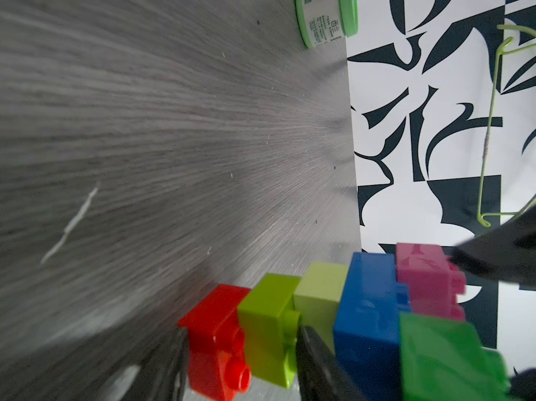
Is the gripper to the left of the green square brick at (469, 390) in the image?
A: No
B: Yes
B
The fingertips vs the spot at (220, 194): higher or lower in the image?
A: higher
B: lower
B
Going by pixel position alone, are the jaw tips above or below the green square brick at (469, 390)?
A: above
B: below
A
